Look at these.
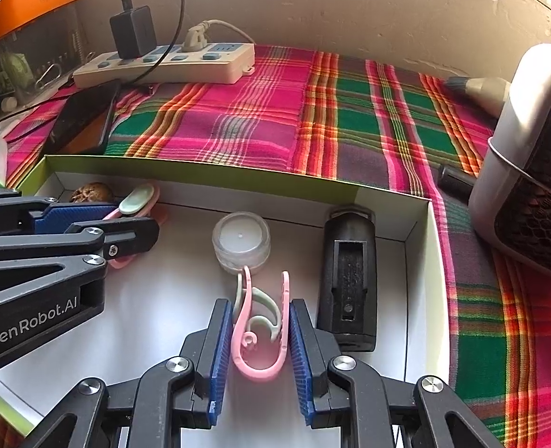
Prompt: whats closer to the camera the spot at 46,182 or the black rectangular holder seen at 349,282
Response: black rectangular holder seen at 349,282

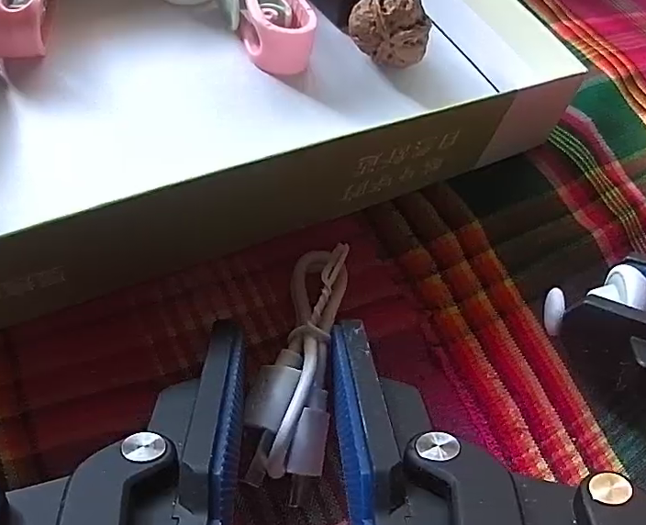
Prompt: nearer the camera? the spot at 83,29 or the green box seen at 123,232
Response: green box seen at 123,232

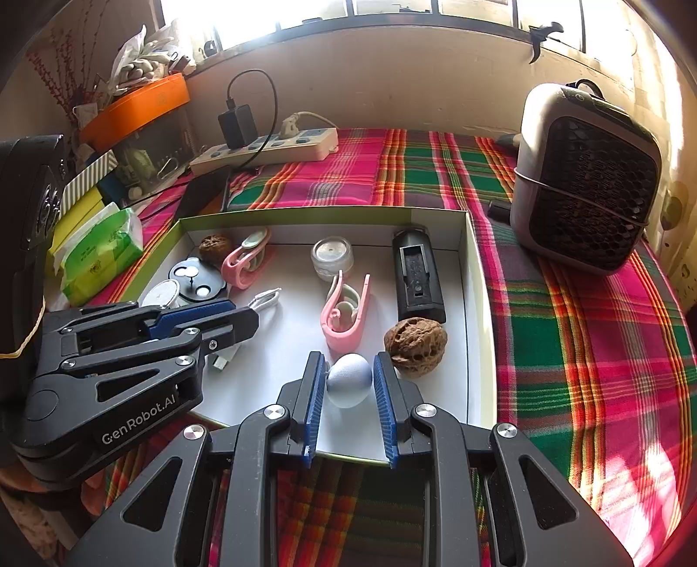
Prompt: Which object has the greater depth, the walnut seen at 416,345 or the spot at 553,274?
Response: spot at 553,274

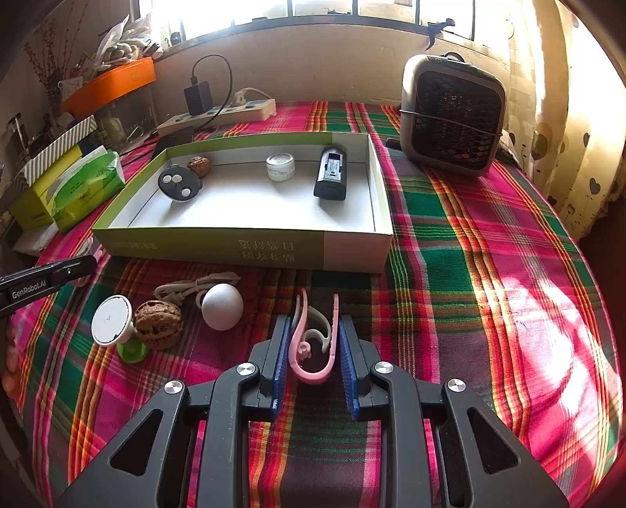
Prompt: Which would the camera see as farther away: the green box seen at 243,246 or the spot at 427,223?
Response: spot at 427,223

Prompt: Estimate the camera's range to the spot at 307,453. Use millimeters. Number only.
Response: 86

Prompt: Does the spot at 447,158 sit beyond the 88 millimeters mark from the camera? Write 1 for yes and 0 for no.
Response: 1

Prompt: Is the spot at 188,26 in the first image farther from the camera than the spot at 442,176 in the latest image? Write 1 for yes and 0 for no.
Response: 1

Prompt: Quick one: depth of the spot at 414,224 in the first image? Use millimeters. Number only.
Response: 139

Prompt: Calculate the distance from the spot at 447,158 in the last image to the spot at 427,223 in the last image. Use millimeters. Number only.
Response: 104

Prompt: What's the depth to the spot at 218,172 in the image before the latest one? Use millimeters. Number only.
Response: 333

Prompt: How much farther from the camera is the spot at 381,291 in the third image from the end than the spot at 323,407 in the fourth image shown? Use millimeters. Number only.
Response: 44

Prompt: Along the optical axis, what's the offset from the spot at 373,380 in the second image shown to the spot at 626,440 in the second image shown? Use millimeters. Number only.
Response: 34

